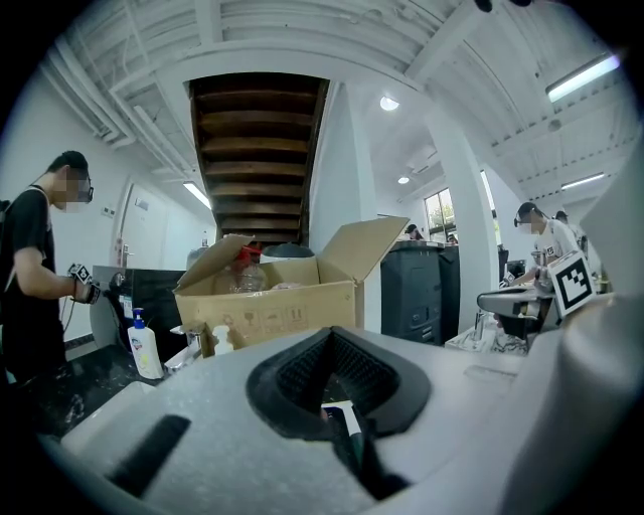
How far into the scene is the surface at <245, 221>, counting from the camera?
Roughly 200.0 cm from the viewpoint.
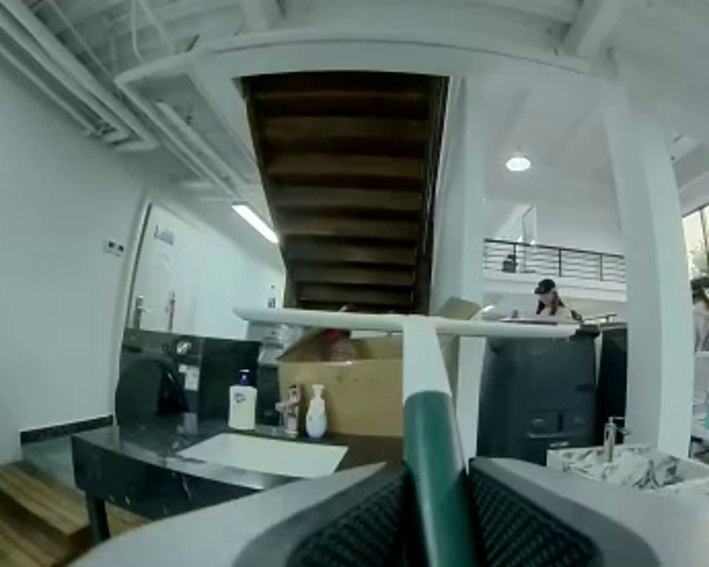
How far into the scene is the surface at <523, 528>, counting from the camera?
Roughly 5.6 cm from the viewpoint.
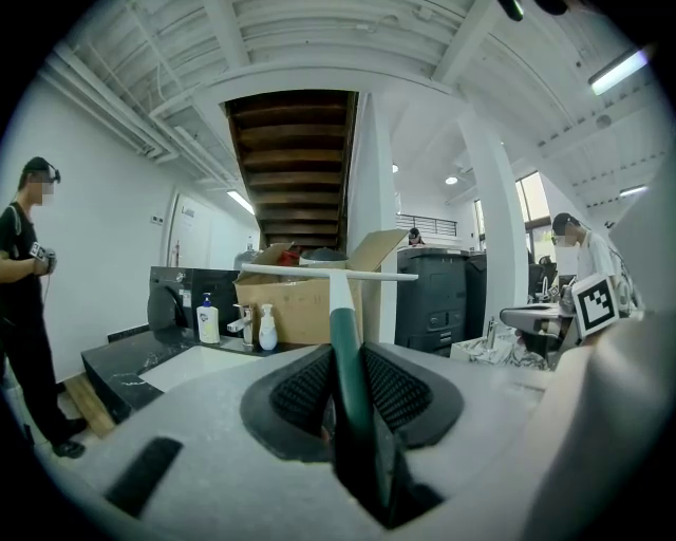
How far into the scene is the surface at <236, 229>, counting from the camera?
Roughly 327.3 cm from the viewpoint.
